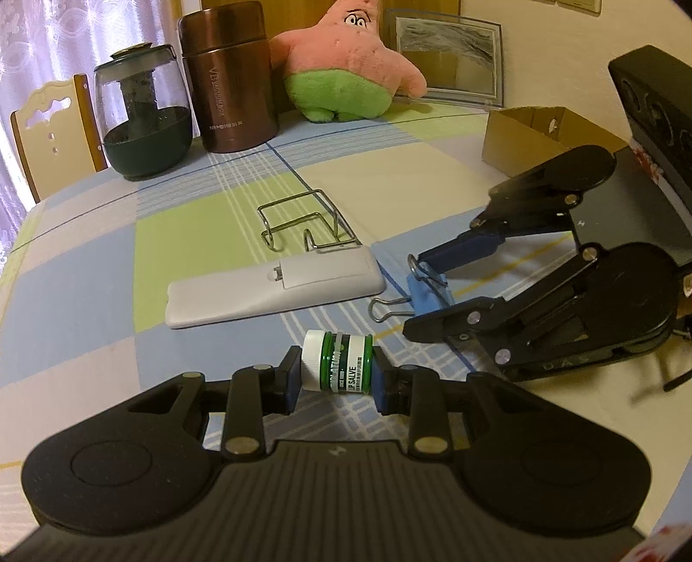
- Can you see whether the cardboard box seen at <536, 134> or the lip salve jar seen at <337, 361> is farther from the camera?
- the cardboard box
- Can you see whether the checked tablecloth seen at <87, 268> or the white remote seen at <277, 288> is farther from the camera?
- the checked tablecloth
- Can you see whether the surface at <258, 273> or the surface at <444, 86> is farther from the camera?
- the surface at <444, 86>
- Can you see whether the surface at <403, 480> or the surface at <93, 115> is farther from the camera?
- the surface at <93, 115>
